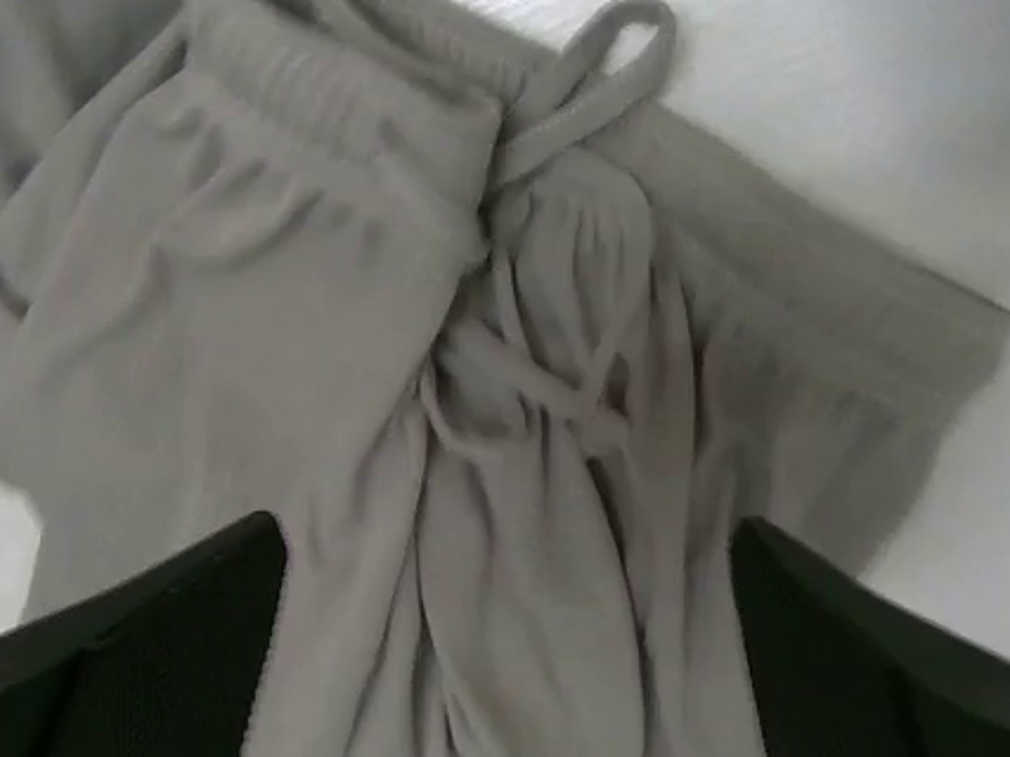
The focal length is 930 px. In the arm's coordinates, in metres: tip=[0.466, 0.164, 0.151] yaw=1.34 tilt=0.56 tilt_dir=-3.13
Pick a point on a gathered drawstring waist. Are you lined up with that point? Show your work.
Gathered drawstring waist: pixel (344, 107)
Going straight down, the gripper lands at: (595, 335)
Gap right in the picture ≈ -0.073 m
Gap up in the picture ≈ 0.065 m
Picture right, in the arm's axes = (cos(yaw), sin(yaw)) = (cos(1.34), sin(1.34)) = (0.229, 0.973)
Picture up, in the arm's axes = (-sin(yaw), cos(yaw)) = (-0.973, 0.229)
Move = gap right × picture right + gap up × picture up = -0.073 × (0.229, 0.973) + 0.065 × (-0.973, 0.229) = (-0.080, -0.056) m
Target = tip + move = (0.466, 0.164) + (-0.080, -0.056) = (0.386, 0.108) m
Distance to move = √((-0.080)² + (-0.056)²) = 0.098 m
Lined up (within 0.02 m)? 0.098 ≥ 0.02, so no
